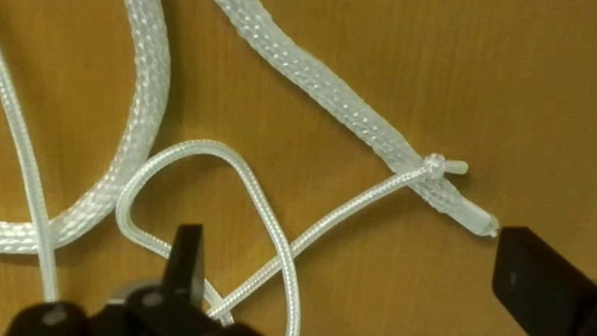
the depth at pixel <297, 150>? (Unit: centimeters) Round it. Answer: 25 centimeters.
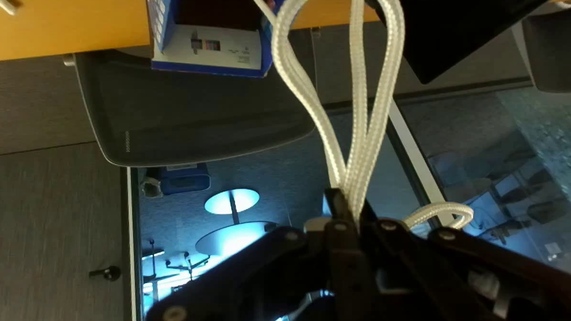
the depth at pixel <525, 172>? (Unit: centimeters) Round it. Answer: 346 centimeters.
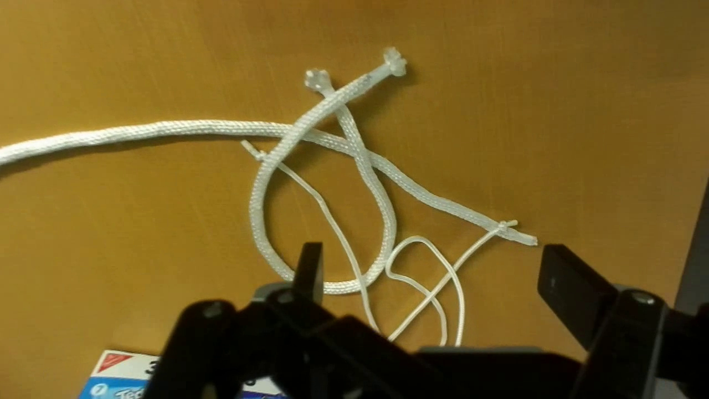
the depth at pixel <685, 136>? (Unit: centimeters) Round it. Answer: 44 centimeters.
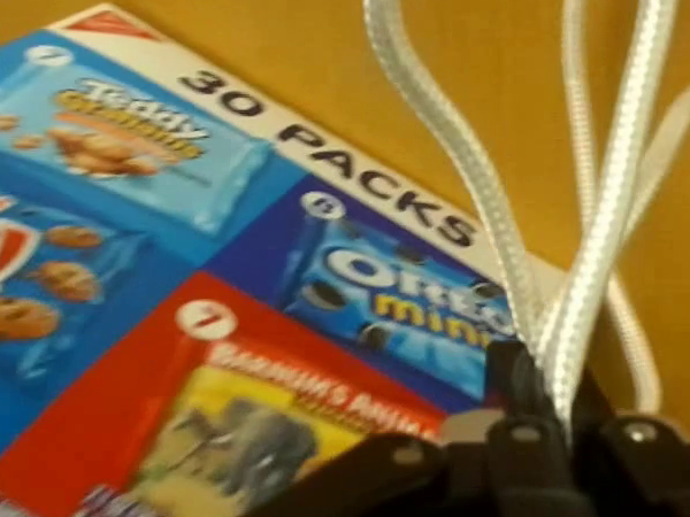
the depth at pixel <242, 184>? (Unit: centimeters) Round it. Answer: 29 centimeters.
